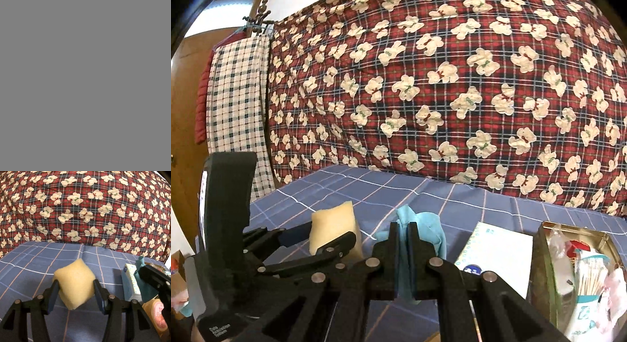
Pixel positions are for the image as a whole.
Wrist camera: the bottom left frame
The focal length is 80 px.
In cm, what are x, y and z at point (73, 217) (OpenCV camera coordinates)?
(-5.5, -19.5, 37.1)

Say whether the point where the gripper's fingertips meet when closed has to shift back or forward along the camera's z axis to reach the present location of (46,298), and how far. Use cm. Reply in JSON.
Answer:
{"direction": "back", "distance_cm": 5.9}

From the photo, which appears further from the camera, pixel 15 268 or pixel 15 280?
pixel 15 268

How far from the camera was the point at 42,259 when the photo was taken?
10.96 inches

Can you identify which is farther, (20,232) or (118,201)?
(20,232)

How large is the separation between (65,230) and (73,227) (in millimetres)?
50

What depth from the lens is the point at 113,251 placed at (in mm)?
455

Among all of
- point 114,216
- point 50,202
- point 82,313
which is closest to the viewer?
point 82,313

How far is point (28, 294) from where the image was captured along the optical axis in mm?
139

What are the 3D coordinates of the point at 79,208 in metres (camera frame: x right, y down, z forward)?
(-0.021, -0.234, 0.344)

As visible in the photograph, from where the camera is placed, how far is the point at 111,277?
10.10 inches

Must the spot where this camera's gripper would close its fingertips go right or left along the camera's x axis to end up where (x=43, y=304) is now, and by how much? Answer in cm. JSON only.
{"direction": "left", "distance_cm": 2.5}

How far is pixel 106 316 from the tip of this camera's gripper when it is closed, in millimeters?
105

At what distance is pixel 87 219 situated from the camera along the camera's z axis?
377 mm

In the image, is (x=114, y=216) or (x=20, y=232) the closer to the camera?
(x=114, y=216)

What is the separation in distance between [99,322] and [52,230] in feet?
1.473

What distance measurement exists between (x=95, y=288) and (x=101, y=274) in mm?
164

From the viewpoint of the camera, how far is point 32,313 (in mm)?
43

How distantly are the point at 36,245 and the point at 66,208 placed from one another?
10.11 inches

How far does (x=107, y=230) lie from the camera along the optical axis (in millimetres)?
412

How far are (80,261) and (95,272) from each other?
14.5 centimetres

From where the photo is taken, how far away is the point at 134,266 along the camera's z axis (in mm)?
228

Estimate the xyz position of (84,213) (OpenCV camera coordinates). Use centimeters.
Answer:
(0.1, -21.3, 35.8)

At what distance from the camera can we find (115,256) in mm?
413

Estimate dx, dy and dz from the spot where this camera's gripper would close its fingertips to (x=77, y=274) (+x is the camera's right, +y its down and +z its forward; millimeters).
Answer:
(4, -16, -13)

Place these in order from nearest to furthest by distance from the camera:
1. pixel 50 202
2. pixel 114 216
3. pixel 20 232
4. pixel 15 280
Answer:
pixel 15 280 → pixel 50 202 → pixel 114 216 → pixel 20 232

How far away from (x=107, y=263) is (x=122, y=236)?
22.3 centimetres
